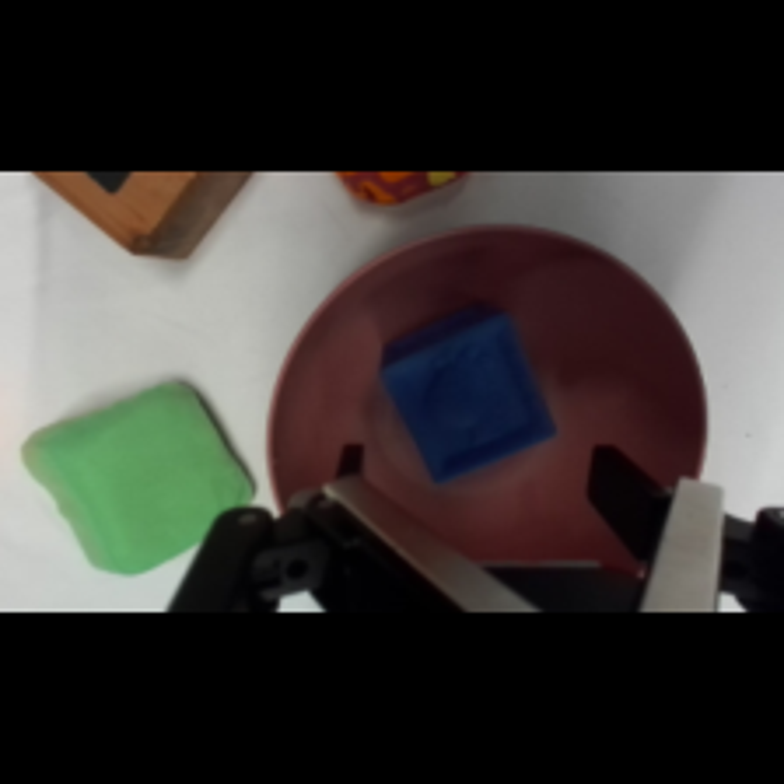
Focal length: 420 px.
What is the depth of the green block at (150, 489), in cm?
19.8
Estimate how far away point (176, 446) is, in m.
0.203
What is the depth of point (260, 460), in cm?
23.4
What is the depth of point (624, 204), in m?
0.206
